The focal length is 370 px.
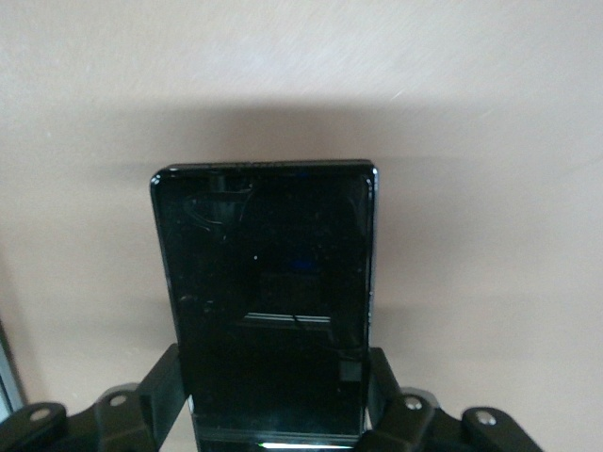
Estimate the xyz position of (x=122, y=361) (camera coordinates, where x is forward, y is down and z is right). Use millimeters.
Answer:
(188, 70, -94)

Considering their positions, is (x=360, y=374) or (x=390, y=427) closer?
(x=390, y=427)

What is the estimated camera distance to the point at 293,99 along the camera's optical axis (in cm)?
14.1

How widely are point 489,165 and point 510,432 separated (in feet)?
0.317

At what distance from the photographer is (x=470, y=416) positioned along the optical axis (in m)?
0.102

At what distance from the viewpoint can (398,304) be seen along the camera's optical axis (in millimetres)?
170

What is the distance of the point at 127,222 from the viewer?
162mm

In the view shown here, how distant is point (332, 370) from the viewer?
0.132m

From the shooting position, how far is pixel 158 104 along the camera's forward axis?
0.144 m

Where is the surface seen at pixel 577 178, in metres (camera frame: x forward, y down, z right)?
(0.146, -0.020, 0.111)

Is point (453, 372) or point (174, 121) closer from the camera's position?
point (174, 121)

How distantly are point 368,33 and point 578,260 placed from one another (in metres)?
0.131

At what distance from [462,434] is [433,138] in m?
0.103

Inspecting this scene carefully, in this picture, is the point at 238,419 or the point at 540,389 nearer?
the point at 238,419

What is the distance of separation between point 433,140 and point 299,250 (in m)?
0.073

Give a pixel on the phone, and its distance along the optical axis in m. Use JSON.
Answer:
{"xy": [268, 293], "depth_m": 0.123}

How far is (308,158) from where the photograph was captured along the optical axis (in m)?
0.149

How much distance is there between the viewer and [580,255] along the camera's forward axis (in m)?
0.157
